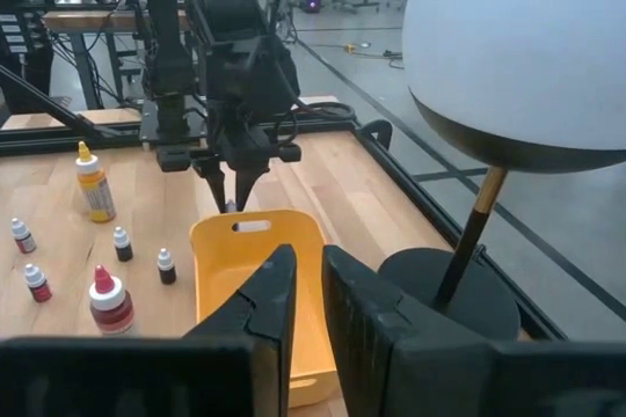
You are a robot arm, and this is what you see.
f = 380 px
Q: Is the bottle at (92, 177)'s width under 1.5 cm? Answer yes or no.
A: No
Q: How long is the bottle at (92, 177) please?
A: About 11.7 cm
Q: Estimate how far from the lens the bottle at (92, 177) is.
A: About 49.6 cm
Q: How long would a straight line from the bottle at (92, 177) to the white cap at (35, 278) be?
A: About 14.9 cm
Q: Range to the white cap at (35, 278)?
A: About 40.6 cm
